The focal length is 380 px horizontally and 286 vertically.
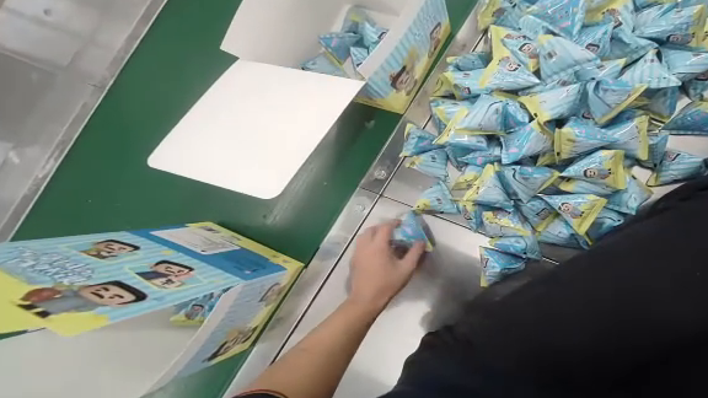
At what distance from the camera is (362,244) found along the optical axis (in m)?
0.505

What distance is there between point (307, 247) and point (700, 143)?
0.622 m

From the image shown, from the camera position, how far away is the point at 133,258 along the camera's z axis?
1.702 ft

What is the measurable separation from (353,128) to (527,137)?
1.010 feet

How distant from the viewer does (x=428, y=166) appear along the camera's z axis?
0.536m

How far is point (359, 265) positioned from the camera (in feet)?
1.625

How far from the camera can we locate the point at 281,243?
72.2 centimetres

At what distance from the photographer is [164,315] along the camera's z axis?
27.23 inches

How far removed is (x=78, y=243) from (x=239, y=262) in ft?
0.576

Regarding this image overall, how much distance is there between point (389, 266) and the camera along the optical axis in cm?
49.0

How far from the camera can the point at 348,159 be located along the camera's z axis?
65.9 cm

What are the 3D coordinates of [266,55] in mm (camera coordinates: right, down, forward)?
(-117, -261, 550)

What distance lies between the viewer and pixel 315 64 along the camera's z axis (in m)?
0.627

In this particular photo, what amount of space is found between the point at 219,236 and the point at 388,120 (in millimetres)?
362

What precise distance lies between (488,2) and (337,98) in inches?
12.04

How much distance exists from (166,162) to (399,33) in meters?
0.349

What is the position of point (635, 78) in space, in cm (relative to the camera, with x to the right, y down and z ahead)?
(32.5, -18.7, 38.4)

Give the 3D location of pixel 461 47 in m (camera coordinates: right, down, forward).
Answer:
(0.169, -0.322, 0.576)
